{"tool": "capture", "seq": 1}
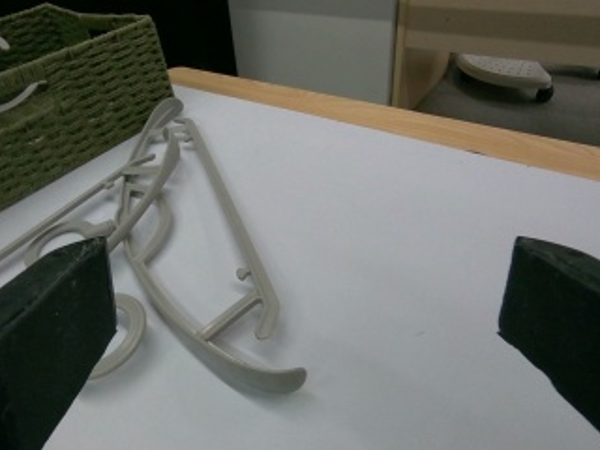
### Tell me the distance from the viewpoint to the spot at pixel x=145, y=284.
Estimated at 29.9 cm.

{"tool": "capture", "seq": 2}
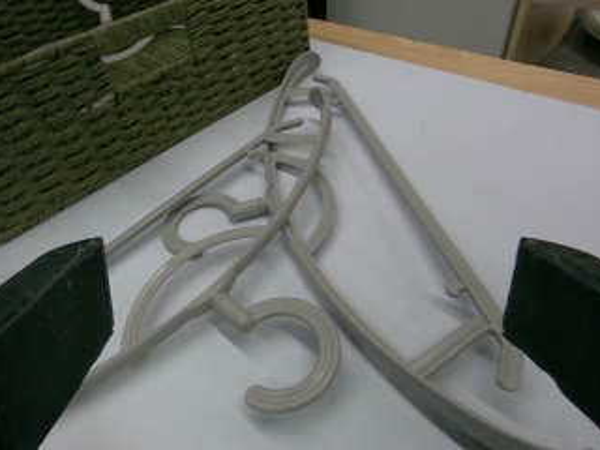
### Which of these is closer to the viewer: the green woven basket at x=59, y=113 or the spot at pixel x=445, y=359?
The spot at pixel x=445, y=359 is closer to the camera.

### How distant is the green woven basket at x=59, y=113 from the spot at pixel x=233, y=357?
roughly 23.1 cm

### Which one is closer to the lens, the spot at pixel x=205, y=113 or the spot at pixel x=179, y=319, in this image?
I'd say the spot at pixel x=179, y=319.

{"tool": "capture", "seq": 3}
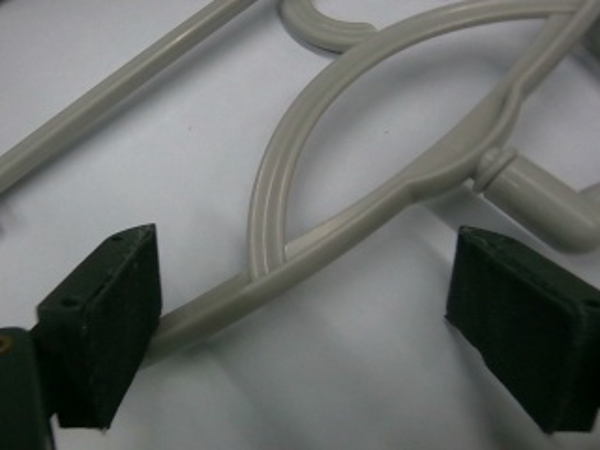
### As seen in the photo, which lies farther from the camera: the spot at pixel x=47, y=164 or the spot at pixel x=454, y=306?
The spot at pixel x=47, y=164 is further.

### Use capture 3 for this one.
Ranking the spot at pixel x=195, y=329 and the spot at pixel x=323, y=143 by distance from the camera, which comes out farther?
The spot at pixel x=323, y=143 is farther.

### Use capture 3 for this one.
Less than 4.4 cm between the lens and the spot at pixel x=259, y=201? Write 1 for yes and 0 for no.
0

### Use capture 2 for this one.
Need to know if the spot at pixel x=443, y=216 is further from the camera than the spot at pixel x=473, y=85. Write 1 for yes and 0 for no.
0

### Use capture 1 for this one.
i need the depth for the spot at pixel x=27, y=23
About 56.7 cm from the camera.

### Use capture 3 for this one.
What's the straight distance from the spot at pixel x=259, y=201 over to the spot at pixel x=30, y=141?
Close to 8.6 cm.

